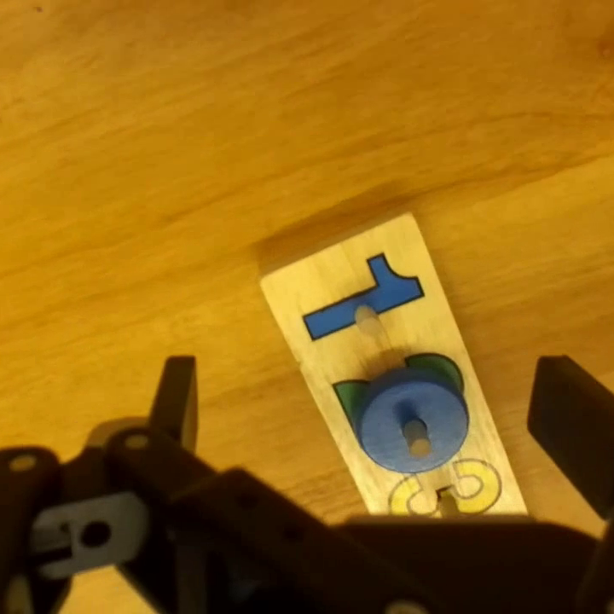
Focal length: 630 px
Question: the blue disc at 408,395 how wide
Tell me briefly.
Answer: Close to 3.7 centimeters.

